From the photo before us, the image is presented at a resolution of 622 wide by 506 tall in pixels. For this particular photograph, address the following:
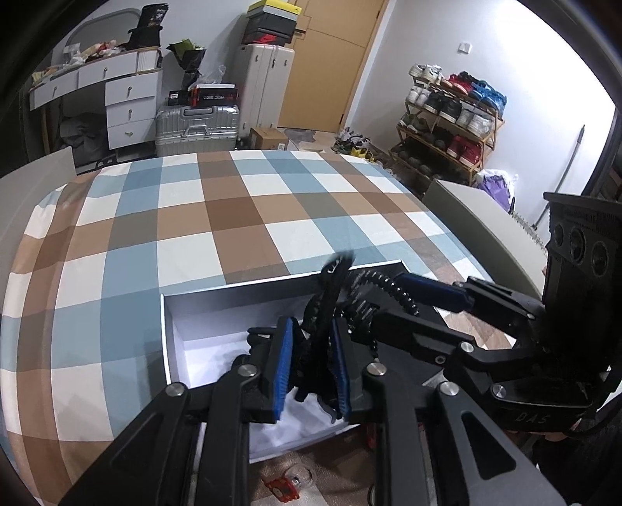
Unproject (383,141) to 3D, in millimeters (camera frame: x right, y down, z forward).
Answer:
(652, -1128, 1891)

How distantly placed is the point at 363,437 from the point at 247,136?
1.636 m

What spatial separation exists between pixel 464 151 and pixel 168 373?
155.1 centimetres

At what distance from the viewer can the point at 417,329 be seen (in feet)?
0.343

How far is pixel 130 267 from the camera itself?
18.7cm

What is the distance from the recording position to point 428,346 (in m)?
0.095

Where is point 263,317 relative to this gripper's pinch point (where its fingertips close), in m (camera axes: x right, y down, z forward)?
(-0.035, 0.003, 0.043)

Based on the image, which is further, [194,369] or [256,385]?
[194,369]

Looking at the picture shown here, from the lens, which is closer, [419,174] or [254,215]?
[254,215]

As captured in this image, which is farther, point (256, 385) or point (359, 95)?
point (359, 95)

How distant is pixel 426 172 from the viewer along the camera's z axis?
134.3 centimetres

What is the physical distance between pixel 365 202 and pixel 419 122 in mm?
1424

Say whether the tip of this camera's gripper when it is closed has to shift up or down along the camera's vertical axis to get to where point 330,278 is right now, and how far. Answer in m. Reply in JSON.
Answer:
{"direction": "up", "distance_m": 0.028}

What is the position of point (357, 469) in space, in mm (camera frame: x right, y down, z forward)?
(34, 147, 125)

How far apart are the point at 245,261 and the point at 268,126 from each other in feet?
4.926

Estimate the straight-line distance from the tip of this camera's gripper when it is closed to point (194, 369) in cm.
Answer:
9.5

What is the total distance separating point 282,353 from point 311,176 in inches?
14.38

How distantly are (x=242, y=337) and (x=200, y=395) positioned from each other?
0.374 feet

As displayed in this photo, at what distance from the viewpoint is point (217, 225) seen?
25.7 centimetres

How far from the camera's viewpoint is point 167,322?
116 millimetres

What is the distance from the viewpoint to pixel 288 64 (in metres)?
1.092

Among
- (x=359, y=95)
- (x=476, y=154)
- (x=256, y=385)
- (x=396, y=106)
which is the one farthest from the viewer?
(x=359, y=95)

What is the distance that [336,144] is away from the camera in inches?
68.75

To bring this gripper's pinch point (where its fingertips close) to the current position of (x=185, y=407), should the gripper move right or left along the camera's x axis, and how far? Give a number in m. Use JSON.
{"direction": "left", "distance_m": 0.038}

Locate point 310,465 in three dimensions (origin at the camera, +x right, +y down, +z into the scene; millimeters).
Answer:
(-1, 137, 123)

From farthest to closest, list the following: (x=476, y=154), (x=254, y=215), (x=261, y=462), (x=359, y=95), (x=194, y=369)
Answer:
1. (x=359, y=95)
2. (x=476, y=154)
3. (x=254, y=215)
4. (x=194, y=369)
5. (x=261, y=462)

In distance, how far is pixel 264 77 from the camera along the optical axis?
110.8 centimetres
